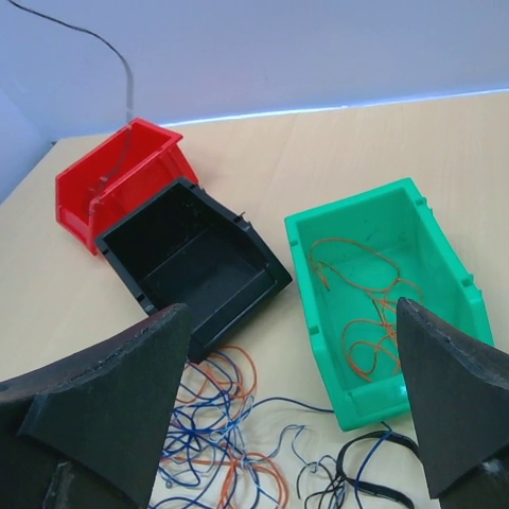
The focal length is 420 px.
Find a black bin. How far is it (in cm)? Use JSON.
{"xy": [182, 248], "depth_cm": 50.6}
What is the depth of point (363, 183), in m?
0.50
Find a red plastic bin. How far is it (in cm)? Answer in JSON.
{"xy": [150, 158], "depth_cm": 51.3}
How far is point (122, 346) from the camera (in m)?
0.10
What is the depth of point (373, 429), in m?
0.32
